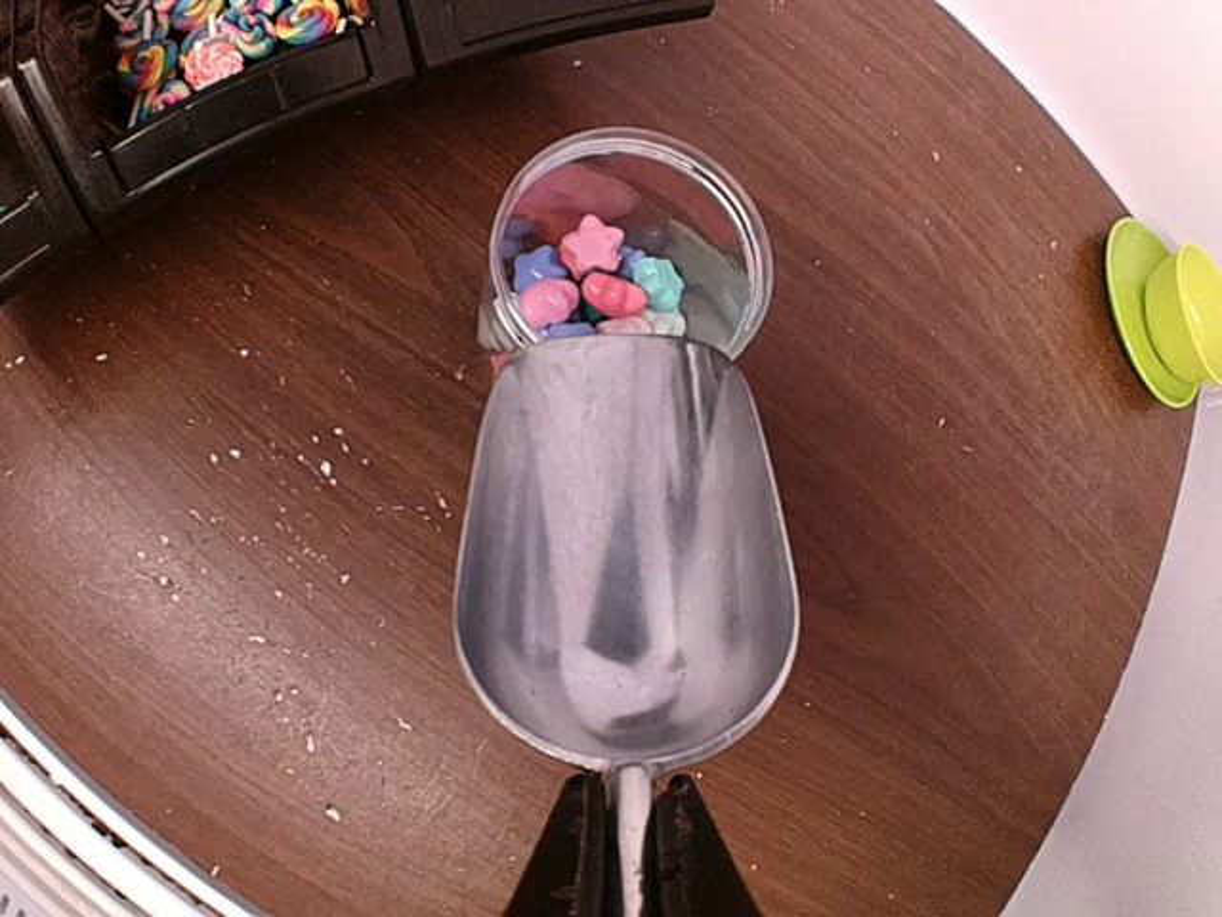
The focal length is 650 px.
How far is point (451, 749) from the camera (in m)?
0.239
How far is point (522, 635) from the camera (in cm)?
10.1
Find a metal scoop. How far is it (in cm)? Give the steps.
Pixel: (625, 593)
Endpoints: (457, 625), (797, 625)
Size in the image = 797 - 457 = 340 px
Physical size: about 5.7 cm
Distance from the camera = focal length * physical size / size in the image = 650 * 5.7 / 340 = 10.9 cm
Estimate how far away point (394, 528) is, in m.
0.244
